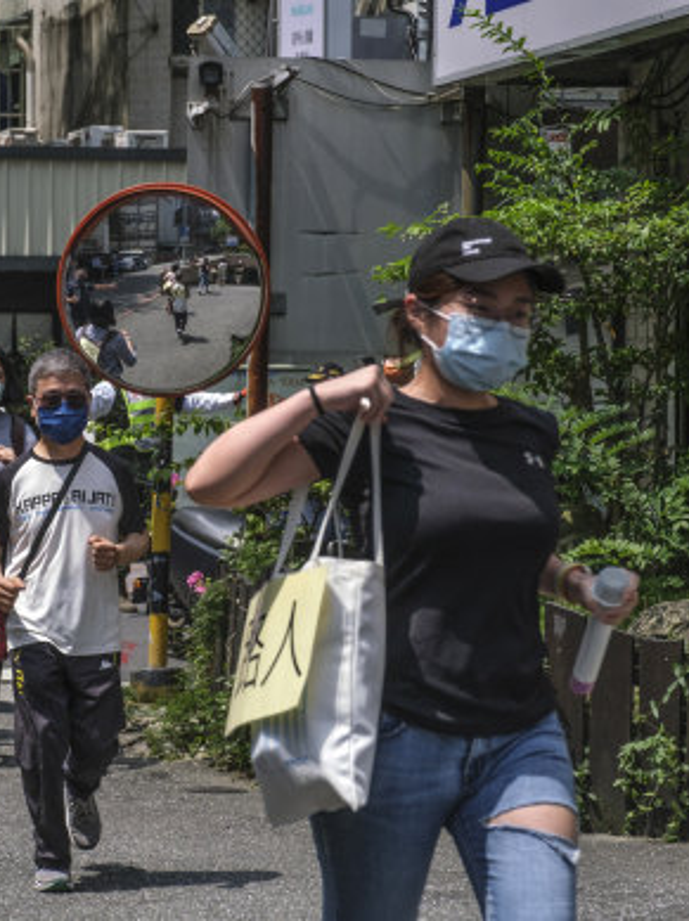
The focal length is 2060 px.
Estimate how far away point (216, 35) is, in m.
15.086
